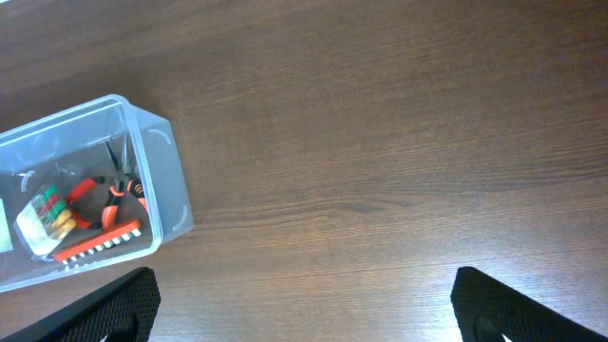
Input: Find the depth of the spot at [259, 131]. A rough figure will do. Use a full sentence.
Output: The camera sees the spot at [259, 131] at a depth of 42 centimeters.
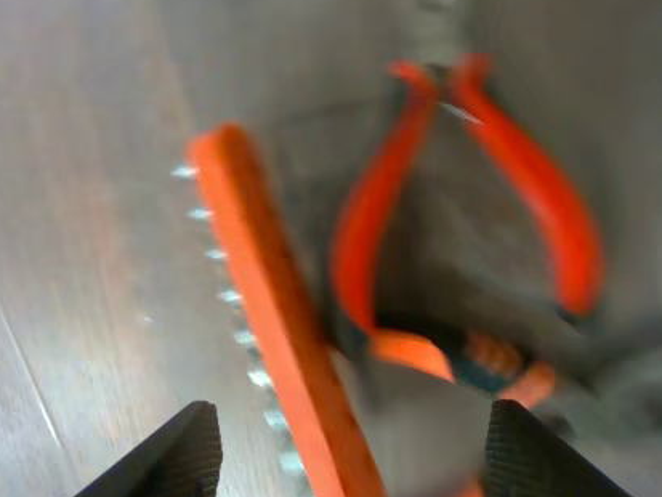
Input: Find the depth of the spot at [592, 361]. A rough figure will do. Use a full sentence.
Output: The camera sees the spot at [592, 361] at a depth of 16 centimeters.
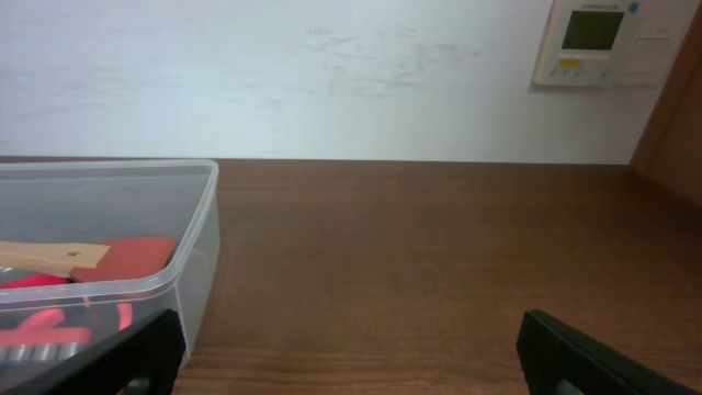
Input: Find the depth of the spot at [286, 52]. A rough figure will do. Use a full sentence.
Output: The camera sees the spot at [286, 52] at a depth of 55 centimeters.
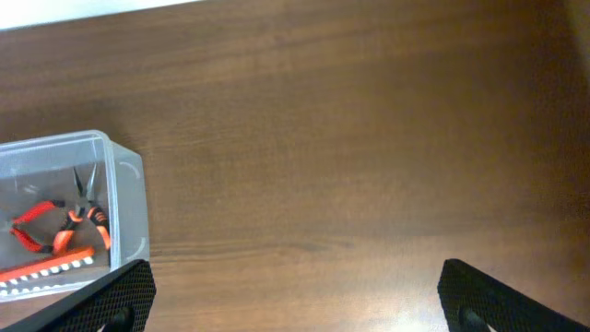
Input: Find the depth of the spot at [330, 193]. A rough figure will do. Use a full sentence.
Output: The camera sees the spot at [330, 193] at a depth of 44 centimeters.
